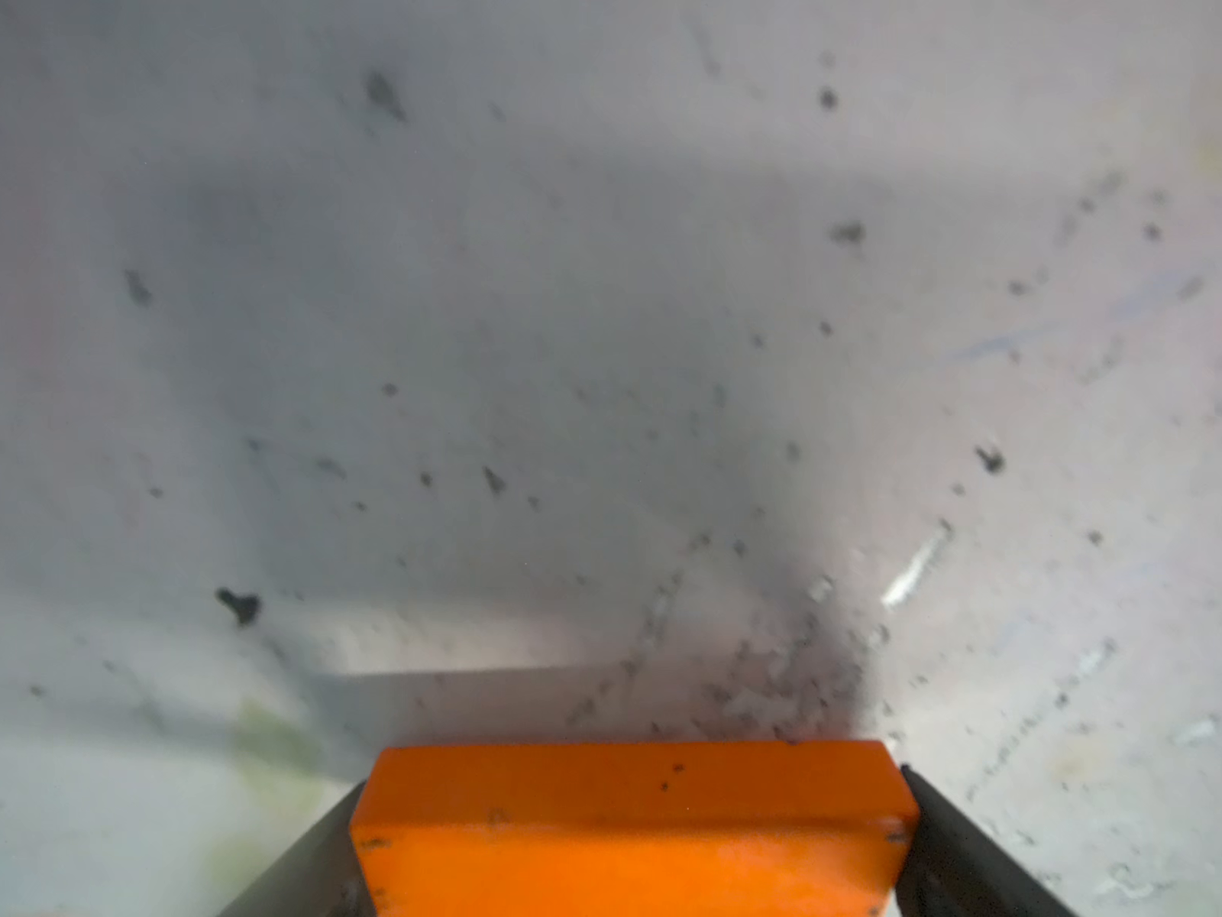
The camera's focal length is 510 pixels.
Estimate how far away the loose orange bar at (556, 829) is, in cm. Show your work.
True size ≈ 8.7 cm
Edge pixels: (351, 829), (914, 829)
Size in the image = 914 - 351 = 563 px
Depth = focal length × true size / size in the image = 510 × 8.7 / 563 = 7.9 cm
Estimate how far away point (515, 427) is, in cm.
7.2
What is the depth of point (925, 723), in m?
0.101
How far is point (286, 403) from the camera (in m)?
0.069
